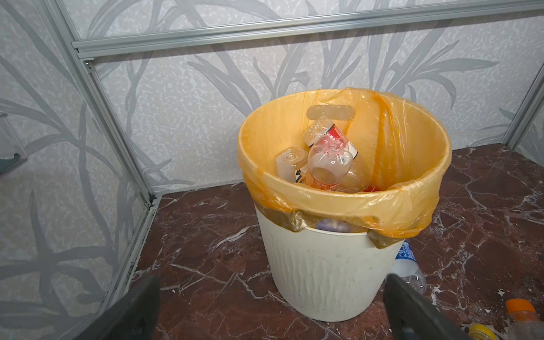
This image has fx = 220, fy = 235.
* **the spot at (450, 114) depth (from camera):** 69 centimeters.
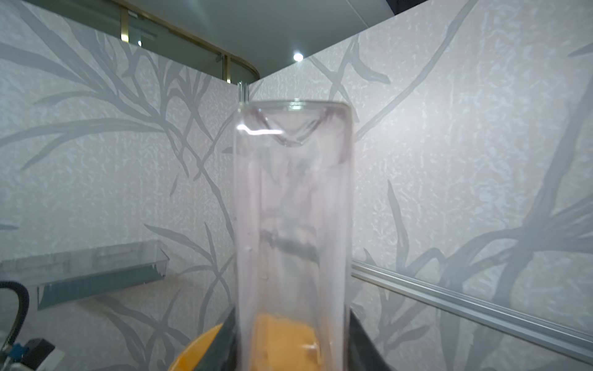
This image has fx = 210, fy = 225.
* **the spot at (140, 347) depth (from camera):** 64 centimeters.
